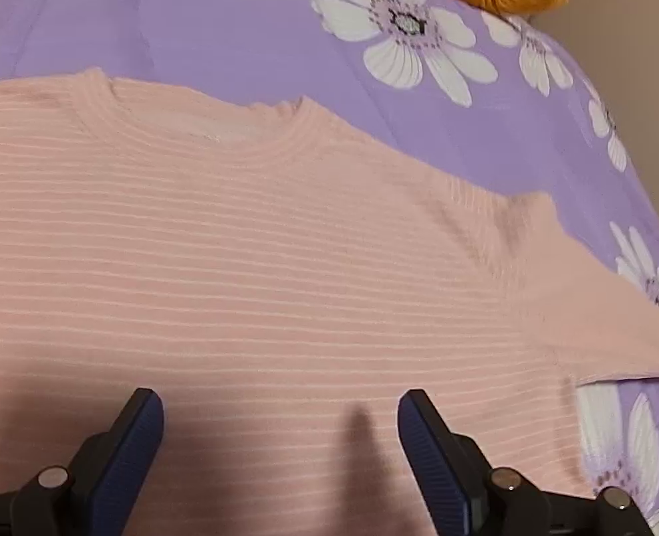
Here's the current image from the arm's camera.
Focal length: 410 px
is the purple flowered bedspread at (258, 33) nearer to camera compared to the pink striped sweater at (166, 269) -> no
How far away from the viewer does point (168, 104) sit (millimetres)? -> Roughly 186 millimetres from the viewpoint.
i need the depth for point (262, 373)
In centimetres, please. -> About 12.9 centimetres from the camera.
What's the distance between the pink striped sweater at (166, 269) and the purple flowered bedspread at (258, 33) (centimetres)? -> It comes to 23.5 centimetres.
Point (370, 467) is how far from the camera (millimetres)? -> It's about 127 millimetres away.
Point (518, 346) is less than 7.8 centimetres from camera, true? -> no
